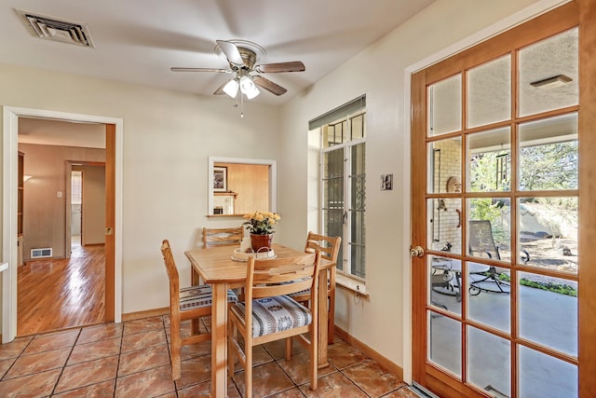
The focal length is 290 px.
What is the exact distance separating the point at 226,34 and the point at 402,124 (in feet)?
4.83

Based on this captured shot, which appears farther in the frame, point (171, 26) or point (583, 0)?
point (171, 26)

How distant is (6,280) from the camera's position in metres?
2.64

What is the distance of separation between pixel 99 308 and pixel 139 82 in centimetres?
264

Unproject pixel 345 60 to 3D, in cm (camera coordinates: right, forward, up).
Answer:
(43, 262, 126)

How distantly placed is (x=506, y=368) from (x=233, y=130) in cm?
338

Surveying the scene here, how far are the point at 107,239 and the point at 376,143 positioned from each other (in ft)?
9.52

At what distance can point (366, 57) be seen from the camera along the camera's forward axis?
2422 millimetres

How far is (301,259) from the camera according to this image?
70.6 inches

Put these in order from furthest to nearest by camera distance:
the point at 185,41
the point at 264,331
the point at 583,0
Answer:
the point at 185,41 > the point at 264,331 > the point at 583,0

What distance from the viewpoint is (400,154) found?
2.10m

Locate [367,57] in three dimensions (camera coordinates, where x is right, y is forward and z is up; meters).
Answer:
(0.58, 2.41, 1.19)

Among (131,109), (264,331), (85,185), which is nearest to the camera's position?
(264,331)

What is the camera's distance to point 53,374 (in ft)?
6.94

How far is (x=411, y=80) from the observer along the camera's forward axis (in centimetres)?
202

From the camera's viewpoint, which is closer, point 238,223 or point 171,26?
point 171,26

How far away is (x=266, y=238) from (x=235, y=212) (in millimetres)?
3851

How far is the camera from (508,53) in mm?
1495

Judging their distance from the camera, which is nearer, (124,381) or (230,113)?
(124,381)

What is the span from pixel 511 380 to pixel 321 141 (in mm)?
2563

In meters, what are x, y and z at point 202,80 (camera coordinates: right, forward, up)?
(-1.01, 3.04, 1.25)

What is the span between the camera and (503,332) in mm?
1511

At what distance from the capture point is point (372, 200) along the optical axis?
7.82 feet
